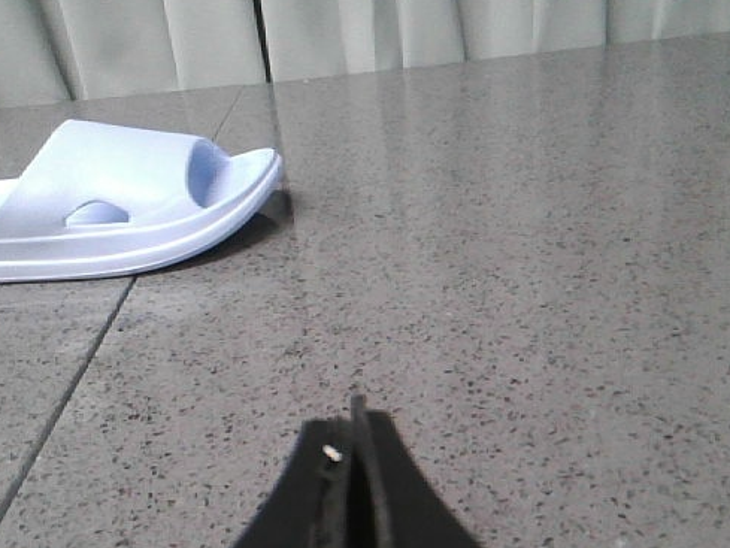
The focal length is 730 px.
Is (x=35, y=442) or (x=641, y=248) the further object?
(x=641, y=248)

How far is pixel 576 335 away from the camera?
28.5 cm

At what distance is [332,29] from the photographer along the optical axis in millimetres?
709

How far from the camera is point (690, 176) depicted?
0.410m

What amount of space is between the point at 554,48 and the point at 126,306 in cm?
53.2

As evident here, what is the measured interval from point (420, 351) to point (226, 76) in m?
0.518

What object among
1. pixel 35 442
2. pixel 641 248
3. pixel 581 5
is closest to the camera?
pixel 35 442

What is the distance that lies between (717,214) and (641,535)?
0.215m

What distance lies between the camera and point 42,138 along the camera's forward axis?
0.619 meters

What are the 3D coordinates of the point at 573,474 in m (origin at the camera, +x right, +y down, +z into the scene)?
(0.061, 0.059, 0.221)

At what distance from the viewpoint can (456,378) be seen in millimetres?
266

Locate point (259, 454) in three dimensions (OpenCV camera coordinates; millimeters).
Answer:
(-35, 59, 240)

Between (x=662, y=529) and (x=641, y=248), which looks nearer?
(x=662, y=529)

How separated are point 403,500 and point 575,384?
0.606 feet

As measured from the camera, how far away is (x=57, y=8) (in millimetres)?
695

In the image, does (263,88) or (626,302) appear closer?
(626,302)

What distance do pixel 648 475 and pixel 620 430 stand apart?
19 mm

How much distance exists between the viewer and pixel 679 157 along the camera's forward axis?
43.6 centimetres

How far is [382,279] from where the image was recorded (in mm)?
338

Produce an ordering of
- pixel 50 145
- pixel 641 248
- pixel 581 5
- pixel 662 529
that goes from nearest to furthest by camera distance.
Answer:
pixel 662 529 < pixel 641 248 < pixel 50 145 < pixel 581 5

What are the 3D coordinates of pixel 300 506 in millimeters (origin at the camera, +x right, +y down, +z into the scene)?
(-7, 27, 85)

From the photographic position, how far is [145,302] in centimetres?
34.0

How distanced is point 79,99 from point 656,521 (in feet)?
2.262
